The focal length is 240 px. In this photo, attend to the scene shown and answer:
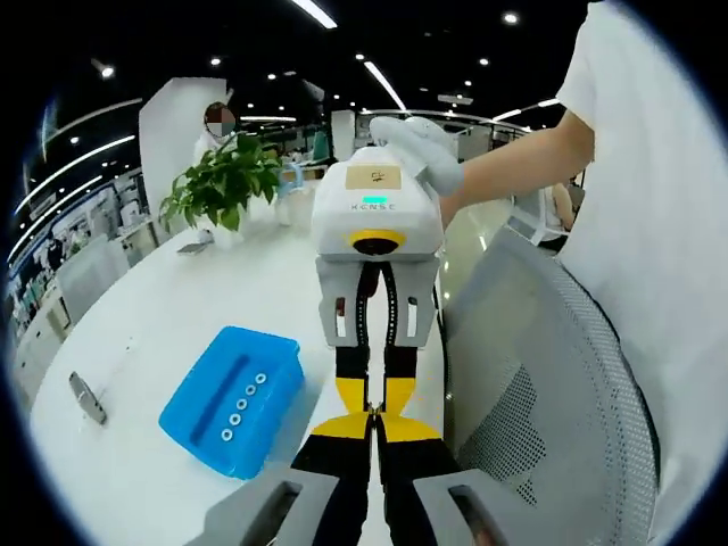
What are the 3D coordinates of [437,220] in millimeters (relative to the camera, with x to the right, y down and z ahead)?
(28, -36, 108)

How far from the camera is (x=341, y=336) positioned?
0.527 ft

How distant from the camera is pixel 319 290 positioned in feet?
1.426

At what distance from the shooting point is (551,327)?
7.79 inches

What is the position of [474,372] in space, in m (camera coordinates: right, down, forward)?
(0.120, 0.096, 0.270)

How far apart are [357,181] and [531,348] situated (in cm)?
23.2

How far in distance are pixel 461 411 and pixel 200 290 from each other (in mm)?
562

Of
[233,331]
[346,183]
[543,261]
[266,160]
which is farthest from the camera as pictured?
[266,160]

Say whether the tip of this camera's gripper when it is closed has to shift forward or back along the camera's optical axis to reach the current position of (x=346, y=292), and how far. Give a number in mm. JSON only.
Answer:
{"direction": "forward", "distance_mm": 46}

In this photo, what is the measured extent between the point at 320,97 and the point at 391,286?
2.307 meters

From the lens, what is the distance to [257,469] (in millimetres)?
170

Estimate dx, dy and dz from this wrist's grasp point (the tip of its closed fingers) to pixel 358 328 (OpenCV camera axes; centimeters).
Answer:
(-1.6, -3.6, 4.6)

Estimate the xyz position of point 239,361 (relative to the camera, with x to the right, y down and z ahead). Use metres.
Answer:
(-0.193, 0.092, 0.286)

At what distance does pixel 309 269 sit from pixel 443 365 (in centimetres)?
34.3

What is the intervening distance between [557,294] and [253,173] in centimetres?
69.1

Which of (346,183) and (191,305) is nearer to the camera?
(346,183)

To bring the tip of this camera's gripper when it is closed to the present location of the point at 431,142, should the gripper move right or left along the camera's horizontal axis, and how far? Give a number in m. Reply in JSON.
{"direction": "right", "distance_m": 0.022}

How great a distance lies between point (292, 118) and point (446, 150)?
5.194m

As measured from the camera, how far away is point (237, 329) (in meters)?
0.275

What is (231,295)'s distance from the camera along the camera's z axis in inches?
16.77

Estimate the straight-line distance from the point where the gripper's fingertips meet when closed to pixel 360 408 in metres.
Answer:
0.050

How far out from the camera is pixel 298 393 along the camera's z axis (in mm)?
261

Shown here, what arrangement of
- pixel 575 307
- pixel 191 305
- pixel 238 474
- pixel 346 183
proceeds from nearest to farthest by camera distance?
1. pixel 346 183
2. pixel 238 474
3. pixel 575 307
4. pixel 191 305

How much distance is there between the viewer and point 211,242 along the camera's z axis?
2.221 ft

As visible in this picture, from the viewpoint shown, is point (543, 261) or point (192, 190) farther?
point (192, 190)

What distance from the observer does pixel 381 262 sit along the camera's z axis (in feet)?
0.530
